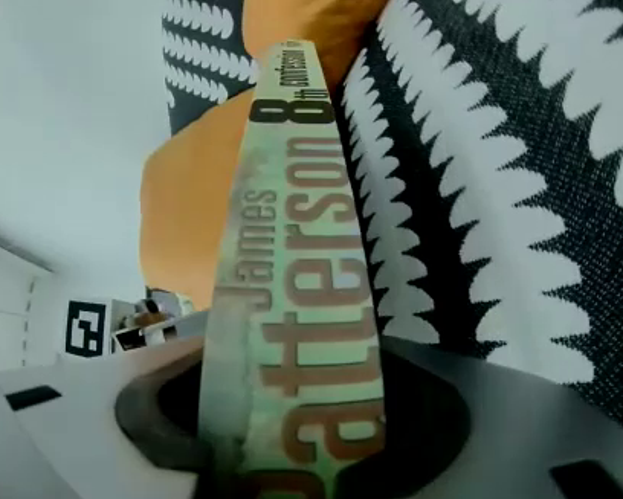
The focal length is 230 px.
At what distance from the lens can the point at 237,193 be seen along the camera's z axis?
0.294 feet

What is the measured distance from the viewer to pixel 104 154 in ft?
1.795

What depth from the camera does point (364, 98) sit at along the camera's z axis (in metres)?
0.176

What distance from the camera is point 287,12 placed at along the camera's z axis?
137mm

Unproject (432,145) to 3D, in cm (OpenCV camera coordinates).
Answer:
(7.0, -5.7, 11.6)

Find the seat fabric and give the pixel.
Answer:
[533, 128]

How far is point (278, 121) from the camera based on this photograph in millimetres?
109

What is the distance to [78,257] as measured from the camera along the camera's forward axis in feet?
4.473

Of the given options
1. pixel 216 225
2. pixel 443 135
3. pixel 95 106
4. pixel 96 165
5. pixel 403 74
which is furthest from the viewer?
pixel 96 165

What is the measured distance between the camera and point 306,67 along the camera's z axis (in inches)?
5.19

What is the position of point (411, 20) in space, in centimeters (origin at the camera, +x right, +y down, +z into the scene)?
(7.9, -16.4, 11.5)

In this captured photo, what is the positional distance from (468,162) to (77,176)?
1121mm

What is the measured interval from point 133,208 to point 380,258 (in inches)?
43.81

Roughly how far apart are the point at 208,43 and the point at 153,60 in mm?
187

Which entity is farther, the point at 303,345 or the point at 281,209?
the point at 281,209

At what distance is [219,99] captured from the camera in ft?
1.219

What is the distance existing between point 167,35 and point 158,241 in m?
0.424

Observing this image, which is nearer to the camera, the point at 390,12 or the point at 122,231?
the point at 390,12
